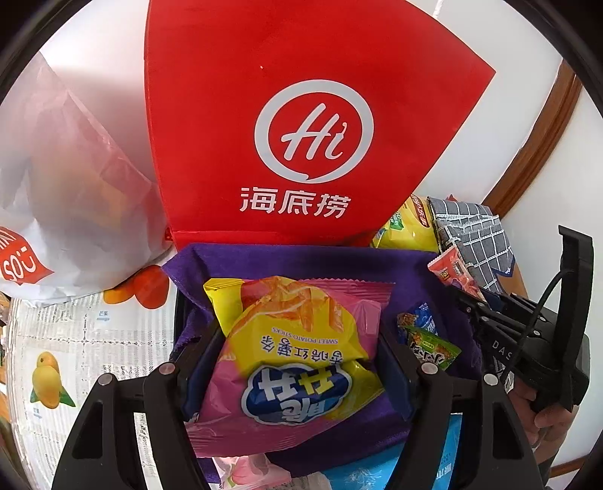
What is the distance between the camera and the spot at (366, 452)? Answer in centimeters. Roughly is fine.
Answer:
14 centimeters
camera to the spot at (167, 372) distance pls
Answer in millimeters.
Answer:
67 millimeters
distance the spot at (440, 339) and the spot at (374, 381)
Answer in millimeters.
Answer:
146 millimeters
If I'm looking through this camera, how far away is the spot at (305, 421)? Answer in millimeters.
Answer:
81 millimeters
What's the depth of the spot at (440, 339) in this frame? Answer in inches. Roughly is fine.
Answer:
7 inches
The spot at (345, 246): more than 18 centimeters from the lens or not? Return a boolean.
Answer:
true
